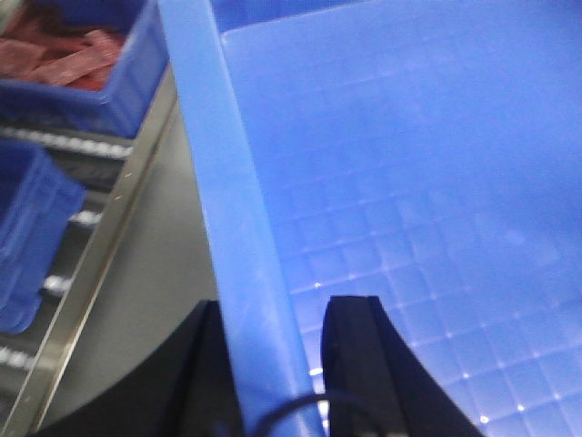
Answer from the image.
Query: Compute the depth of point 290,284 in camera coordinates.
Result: 293 mm
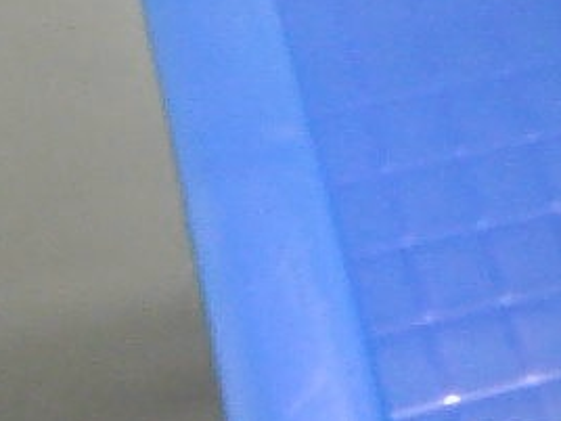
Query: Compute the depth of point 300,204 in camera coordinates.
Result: 123 mm
